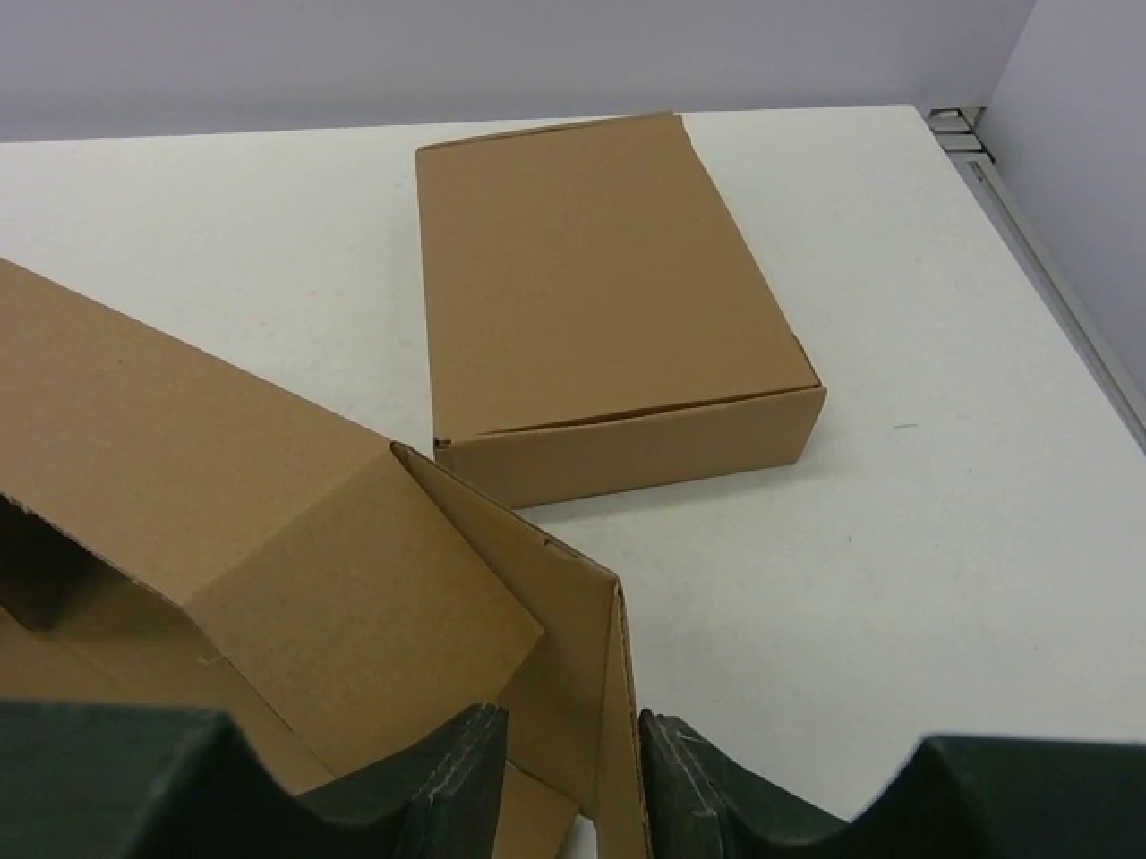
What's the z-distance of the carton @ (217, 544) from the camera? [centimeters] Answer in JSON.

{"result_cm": 11.7}

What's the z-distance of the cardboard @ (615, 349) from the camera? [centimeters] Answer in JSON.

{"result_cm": 29.4}

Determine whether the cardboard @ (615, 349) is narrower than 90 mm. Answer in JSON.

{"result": false}

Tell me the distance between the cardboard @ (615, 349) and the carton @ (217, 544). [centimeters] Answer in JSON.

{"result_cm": 20.0}

